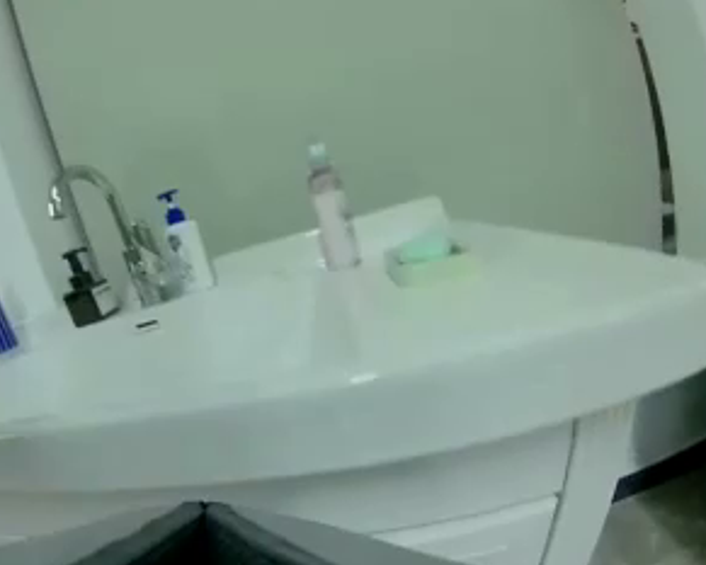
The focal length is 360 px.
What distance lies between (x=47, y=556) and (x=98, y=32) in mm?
1041

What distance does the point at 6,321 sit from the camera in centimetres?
50.7

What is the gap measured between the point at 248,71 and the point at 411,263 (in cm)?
62.8

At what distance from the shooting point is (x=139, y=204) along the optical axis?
2.510ft

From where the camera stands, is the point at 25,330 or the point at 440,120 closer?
the point at 25,330

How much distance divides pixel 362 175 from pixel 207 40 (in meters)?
0.46

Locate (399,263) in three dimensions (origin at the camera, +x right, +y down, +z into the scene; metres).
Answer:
(0.049, -0.021, 0.412)

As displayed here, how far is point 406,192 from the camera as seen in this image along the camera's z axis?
864 mm

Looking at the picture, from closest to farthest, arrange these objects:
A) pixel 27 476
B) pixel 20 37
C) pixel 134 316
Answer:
pixel 27 476 → pixel 134 316 → pixel 20 37

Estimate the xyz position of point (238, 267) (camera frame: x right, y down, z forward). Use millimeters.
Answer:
(-195, -28, 622)

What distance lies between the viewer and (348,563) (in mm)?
73

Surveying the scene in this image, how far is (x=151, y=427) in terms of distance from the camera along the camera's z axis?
0.16 meters

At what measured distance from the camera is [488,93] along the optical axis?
0.84m

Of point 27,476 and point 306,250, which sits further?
point 306,250

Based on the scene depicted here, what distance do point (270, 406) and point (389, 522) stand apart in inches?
5.30

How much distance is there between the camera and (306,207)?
833 millimetres

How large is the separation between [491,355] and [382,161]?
724 mm

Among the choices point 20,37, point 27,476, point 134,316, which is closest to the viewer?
point 27,476

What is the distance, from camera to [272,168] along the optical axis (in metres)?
0.80

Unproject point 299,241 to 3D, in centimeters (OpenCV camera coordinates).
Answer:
(-9.0, -7.3, 64.3)

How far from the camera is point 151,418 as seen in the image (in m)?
0.16

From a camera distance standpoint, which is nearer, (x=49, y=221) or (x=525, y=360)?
(x=525, y=360)

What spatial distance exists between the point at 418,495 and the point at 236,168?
75.2cm
